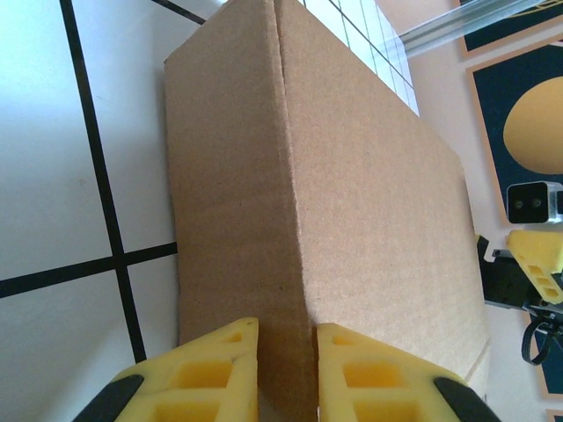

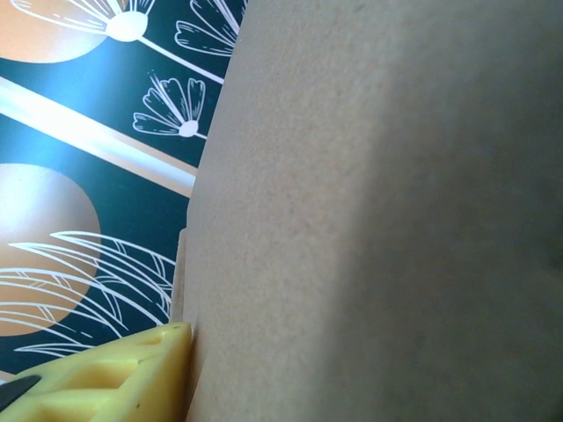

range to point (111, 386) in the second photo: 2.8 inches
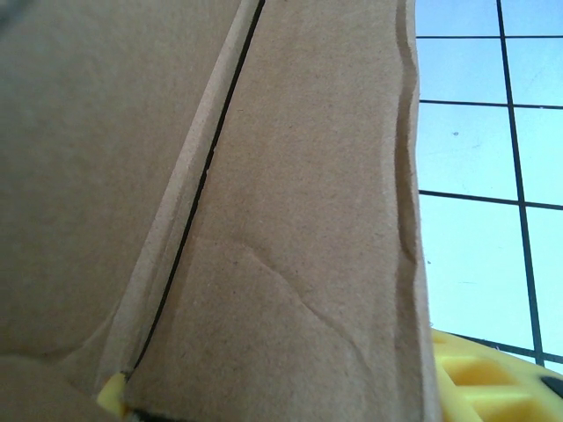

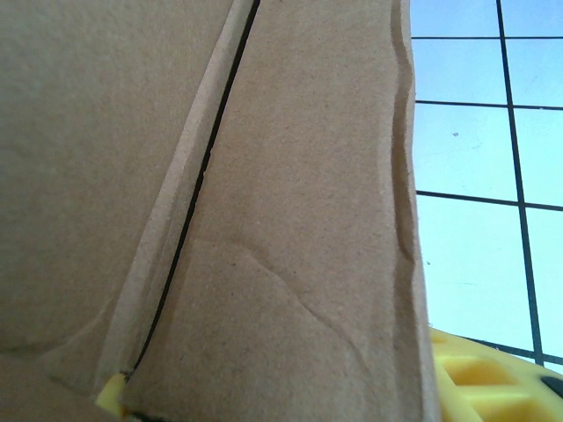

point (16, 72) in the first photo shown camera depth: 3.6 inches
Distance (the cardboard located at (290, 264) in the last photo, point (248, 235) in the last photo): 0.4 inches
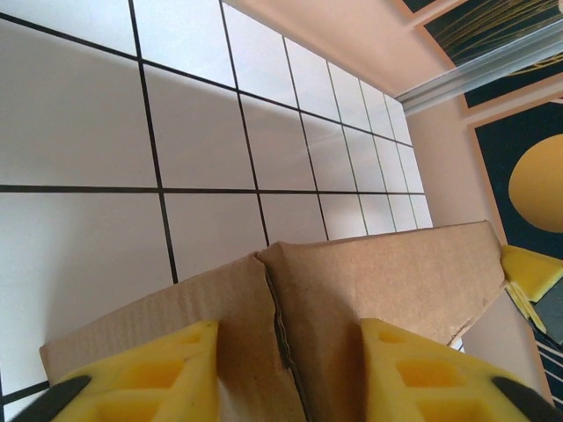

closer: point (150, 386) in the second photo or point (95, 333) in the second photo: Point (150, 386) in the second photo
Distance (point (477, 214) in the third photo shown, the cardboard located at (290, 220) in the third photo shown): 8.4 inches
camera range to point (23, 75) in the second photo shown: 17.8 inches
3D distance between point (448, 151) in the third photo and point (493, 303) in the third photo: 4.8 inches
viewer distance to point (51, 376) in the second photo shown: 2.5 inches
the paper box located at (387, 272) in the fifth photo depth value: 4.5 inches
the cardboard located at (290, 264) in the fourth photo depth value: 2.4 inches
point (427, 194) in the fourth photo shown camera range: 9.8 inches
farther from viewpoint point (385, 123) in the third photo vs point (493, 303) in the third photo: Point (493, 303) in the third photo
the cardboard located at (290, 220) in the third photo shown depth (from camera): 2.7 inches
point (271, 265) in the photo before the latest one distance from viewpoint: 2.5 inches
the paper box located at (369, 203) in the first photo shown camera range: 5.1 inches
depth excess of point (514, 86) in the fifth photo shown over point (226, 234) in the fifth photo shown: 14.9 inches
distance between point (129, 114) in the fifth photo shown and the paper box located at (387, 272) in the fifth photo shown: 8.1 inches
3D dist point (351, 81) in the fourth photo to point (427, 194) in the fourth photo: 7.5 inches
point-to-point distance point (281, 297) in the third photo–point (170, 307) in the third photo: 0.8 inches
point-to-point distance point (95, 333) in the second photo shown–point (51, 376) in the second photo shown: 19.0 inches
